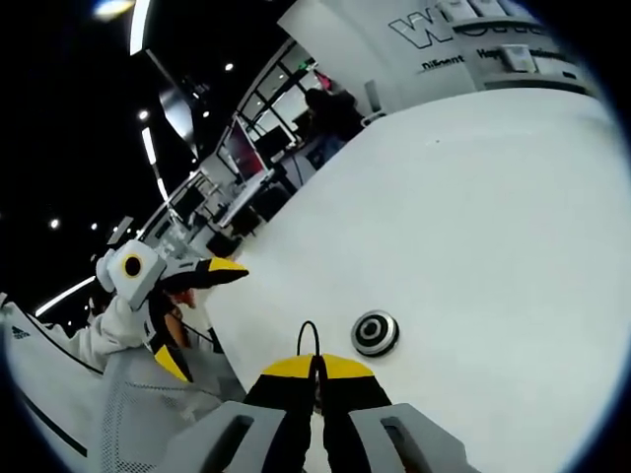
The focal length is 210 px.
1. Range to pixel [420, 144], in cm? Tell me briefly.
Along the camera's viewing axis, pixel [420, 144] is 40.9 centimetres out.
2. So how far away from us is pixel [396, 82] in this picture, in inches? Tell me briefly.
The camera is separated from pixel [396, 82] by 50.6 inches.
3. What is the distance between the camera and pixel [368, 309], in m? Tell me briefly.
Along the camera's viewing axis, pixel [368, 309] is 0.210 metres out.
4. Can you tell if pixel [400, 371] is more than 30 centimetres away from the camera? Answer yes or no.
no
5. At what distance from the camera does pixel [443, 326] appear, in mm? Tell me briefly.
The camera sees pixel [443, 326] at a depth of 147 millimetres.
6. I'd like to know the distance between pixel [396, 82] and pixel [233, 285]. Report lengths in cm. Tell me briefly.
The distance of pixel [396, 82] from pixel [233, 285] is about 197.3 centimetres.
